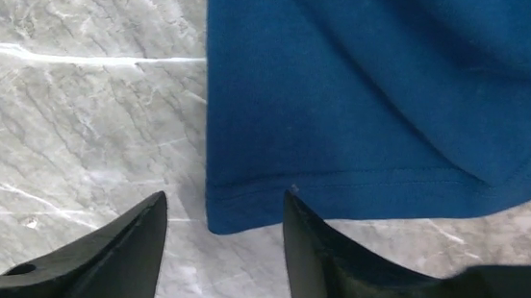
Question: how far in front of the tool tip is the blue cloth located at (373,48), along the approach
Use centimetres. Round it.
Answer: Approx. 3 centimetres.

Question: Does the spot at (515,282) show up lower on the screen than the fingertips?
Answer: Yes.

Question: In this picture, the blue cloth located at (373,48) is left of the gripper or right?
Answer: Right!

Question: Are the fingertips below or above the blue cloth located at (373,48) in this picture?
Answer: Below.

